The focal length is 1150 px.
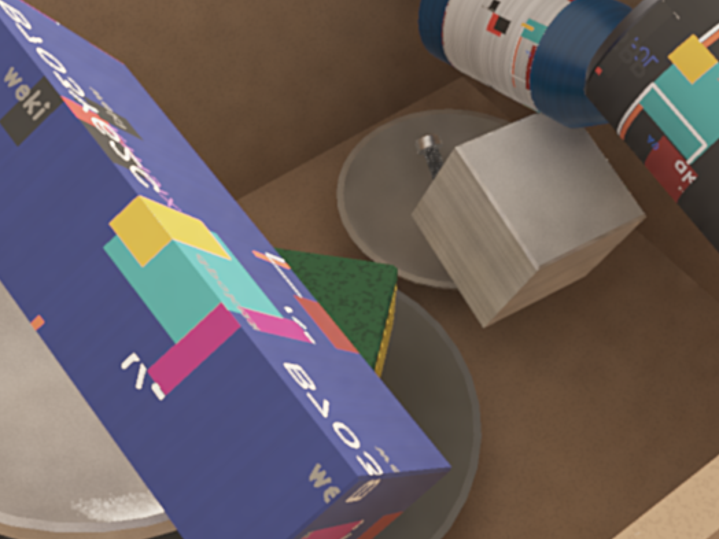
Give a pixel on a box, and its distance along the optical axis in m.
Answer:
[147,285], 0.249 m

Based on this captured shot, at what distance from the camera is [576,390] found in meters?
0.491

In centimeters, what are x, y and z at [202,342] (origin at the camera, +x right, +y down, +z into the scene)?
(-3.3, 1.5, 24.3)

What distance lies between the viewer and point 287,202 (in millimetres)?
553

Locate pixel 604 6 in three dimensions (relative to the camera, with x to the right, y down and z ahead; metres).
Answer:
(0.090, -0.097, 0.424)

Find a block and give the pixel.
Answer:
(524, 214)

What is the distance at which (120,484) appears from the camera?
0.343m

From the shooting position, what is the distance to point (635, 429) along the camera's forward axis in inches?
18.88

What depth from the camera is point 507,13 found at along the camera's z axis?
0.440 metres

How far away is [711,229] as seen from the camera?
356 mm

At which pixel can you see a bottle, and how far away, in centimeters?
[517,29], 43.5 centimeters

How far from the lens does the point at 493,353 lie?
1.648 ft

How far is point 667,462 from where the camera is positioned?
0.470 metres
